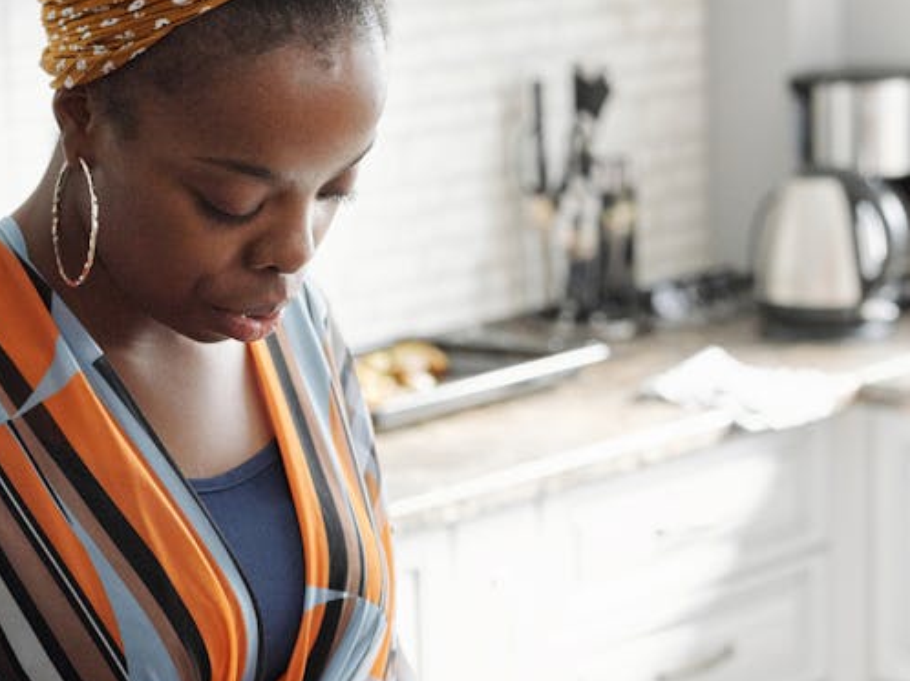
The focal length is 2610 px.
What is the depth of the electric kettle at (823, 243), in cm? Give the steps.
Endpoints: (832, 171), (832, 336)
True size ~ 26.2 cm
Size in the image = 336 - 171 = 165 px
Depth = focal length * true size / size in the image = 2610 * 26.2 / 165 = 414.4 cm
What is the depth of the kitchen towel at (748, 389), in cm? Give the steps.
Endpoints: (657, 374), (834, 414)
True size ~ 26.3 cm
Size in the image = sqrt((834 - 657)**2 + (414 - 374)**2) = 181 px
Depth = focal length * true size / size in the image = 2610 * 26.3 / 181 = 379.2 cm
